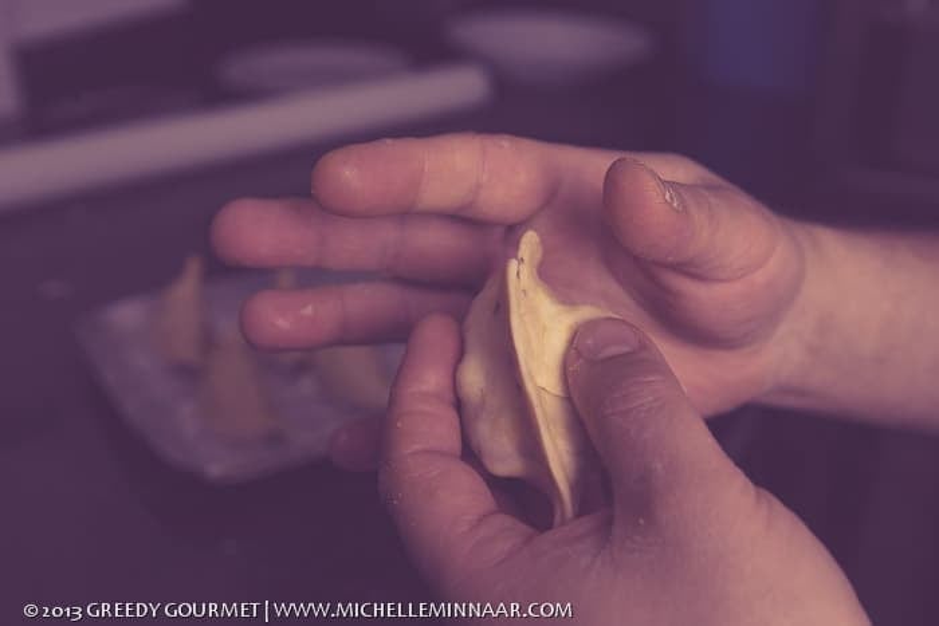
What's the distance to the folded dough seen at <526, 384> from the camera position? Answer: roughly 40.6 cm
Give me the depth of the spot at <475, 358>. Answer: roughly 42.7 cm
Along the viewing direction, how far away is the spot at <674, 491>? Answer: roughly 36.4 cm
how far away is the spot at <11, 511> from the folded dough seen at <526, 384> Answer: roughly 17.2 cm
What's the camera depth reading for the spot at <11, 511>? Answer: roughly 48.0 cm
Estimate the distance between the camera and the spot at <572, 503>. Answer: roughly 40.8 cm
